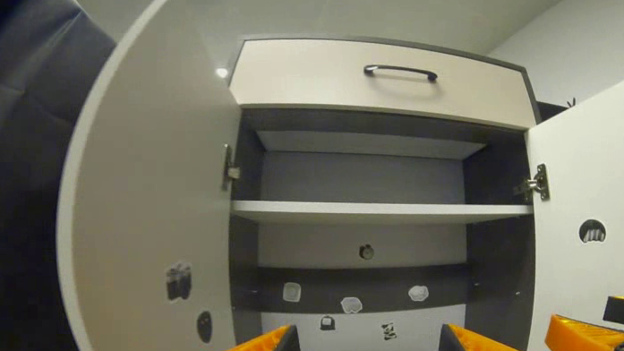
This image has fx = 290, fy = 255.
foreground pick, the shoe cabinet seen at [380, 86] vs pixel [499, 201]: the shoe cabinet seen at [380, 86]
pixel [214, 137] observed depth: 32cm
Euclidean the shoe cabinet seen at [380, 86]–pixel [373, 285]: 46cm
pixel [226, 106] camera depth: 35cm
point-to-point distance pixel [390, 311]–pixel [522, 198]: 40cm
estimated 3D distance, pixel [499, 201] to pixel [226, 106]: 50cm
distance camera to pixel [441, 38]: 205cm
